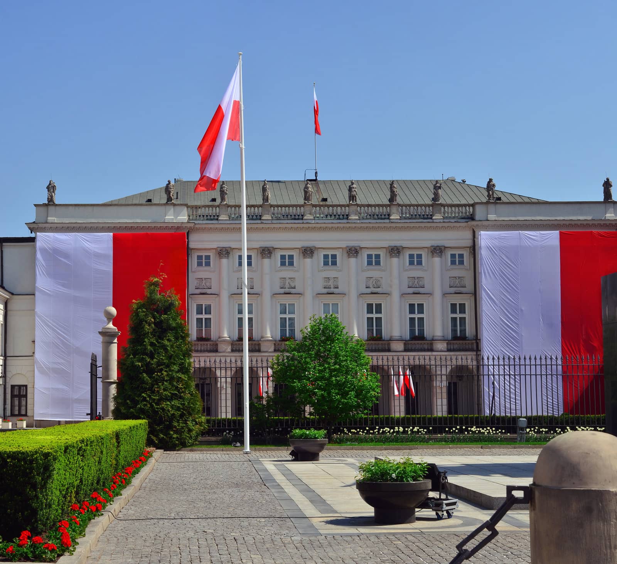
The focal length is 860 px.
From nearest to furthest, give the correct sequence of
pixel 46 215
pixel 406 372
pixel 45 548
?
1. pixel 45 548
2. pixel 406 372
3. pixel 46 215

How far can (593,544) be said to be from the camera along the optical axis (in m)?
5.93

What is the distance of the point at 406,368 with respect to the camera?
53656mm

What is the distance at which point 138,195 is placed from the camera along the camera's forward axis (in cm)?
6112

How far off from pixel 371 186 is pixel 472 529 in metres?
52.8

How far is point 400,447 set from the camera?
3127 cm

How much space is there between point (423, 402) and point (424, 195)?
16.0 meters

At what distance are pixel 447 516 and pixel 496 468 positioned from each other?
876 cm

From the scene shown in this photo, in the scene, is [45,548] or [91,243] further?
[91,243]

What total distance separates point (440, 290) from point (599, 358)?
10.7 m

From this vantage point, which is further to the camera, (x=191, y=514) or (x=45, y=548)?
(x=191, y=514)

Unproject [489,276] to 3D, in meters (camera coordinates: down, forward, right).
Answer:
(-0.35, 52.50, 11.03)

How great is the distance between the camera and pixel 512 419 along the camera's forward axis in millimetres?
39688

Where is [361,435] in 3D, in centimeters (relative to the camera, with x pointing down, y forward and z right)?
(622, 3500, 216)

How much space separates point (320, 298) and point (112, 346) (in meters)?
28.7

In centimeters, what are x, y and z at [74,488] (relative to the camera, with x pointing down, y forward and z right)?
(262, 1098, -297)

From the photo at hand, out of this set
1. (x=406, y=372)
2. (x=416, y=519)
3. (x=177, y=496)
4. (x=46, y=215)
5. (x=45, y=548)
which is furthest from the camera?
(x=46, y=215)

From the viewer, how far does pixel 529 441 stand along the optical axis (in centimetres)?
3378

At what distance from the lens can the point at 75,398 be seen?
49.9m

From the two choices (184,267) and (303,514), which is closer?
(303,514)

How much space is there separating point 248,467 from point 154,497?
768cm

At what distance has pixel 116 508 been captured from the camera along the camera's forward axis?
521 inches

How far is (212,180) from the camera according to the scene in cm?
2919
